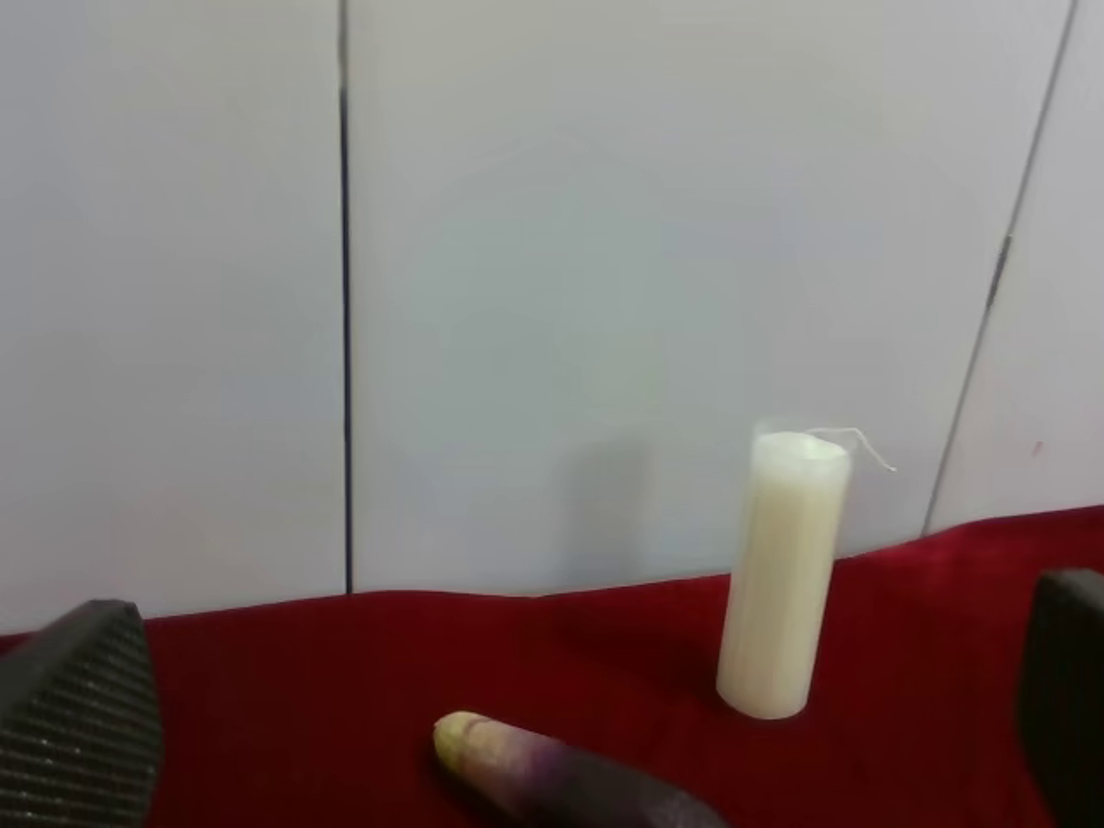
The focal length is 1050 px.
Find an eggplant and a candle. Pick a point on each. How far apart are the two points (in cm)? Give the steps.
Eggplant: at (549, 784), depth: about 45.2 cm
Candle: at (799, 470), depth: about 49.1 cm
Offset across the image: about 17.6 cm
Depth offset = 49.1 - 45.2 = 3.9 cm
Distance = sqrt(offset across the image^2 + depth offset^2) = sqrt(17.6^2 + 3.9^2) = 18.0 cm
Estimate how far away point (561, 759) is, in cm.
46.0
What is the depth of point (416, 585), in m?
0.627
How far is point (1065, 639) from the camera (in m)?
0.109
